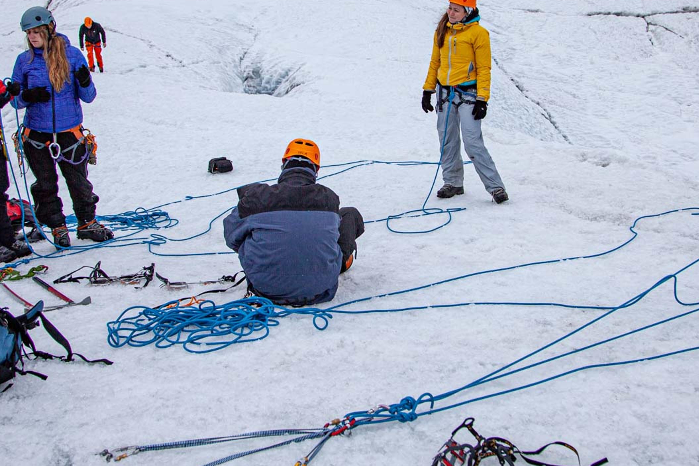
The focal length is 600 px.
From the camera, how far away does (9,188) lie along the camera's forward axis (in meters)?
6.87

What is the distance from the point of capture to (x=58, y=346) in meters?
3.65

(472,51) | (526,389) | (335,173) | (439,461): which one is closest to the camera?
(439,461)

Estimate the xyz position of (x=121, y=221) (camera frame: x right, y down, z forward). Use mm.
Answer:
(-2278, -136, 5996)

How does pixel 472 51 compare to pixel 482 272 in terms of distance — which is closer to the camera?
pixel 482 272

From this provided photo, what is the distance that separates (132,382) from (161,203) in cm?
373

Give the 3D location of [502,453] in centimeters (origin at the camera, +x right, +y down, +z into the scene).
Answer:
(64, 91, 256)

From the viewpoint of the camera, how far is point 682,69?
10529mm

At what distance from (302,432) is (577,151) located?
5978mm

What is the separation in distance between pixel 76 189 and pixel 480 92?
12.9 ft

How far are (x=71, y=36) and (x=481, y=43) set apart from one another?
8.41 meters

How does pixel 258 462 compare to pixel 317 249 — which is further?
pixel 317 249

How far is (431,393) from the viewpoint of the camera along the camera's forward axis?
3134mm

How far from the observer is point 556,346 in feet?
11.6

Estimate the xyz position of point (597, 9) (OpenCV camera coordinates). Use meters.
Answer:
(5.31, -4.79, 12.33)

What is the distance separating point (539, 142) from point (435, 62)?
2.65 metres

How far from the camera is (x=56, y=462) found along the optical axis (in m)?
2.67

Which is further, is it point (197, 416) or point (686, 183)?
point (686, 183)

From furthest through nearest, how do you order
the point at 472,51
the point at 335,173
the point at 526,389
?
the point at 335,173 > the point at 472,51 > the point at 526,389

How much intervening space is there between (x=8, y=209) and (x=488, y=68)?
464 cm

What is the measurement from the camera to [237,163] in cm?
762

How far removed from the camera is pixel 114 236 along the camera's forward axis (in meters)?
5.73

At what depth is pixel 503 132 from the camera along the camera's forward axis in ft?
27.3
